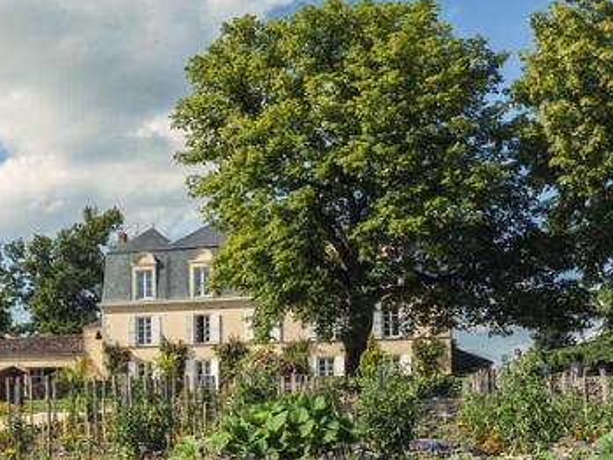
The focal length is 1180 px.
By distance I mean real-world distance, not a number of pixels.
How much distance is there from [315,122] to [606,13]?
642cm

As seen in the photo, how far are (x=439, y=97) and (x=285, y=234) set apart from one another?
426 cm

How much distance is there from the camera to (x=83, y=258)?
198 feet

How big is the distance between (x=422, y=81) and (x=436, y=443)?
14.4 metres

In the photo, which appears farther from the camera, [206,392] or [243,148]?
[243,148]

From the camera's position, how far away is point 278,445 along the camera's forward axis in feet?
33.6

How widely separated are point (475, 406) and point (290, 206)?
1088 cm

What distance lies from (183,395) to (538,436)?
4.35m

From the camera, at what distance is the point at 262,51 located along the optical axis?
89.5ft

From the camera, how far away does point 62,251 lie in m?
60.3

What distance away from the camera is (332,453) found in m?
10.4

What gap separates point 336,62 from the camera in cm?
2706

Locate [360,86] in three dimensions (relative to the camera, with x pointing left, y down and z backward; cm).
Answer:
(-114, -305, -2548)

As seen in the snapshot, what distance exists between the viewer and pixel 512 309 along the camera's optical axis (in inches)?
1070

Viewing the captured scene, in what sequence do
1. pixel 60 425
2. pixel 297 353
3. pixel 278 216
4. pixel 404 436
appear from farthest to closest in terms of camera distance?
pixel 297 353
pixel 278 216
pixel 60 425
pixel 404 436

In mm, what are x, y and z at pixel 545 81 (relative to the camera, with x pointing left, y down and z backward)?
(-4852, -3061, -25176)

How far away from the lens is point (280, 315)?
26164 mm

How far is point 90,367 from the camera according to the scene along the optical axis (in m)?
44.6

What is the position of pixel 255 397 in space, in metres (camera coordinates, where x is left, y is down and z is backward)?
(0.60, 1.96, -13.81)

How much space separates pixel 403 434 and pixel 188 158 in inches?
666

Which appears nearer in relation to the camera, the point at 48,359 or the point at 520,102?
the point at 520,102

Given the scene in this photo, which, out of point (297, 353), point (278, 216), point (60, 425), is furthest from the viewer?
point (297, 353)

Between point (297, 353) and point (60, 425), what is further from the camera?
point (297, 353)
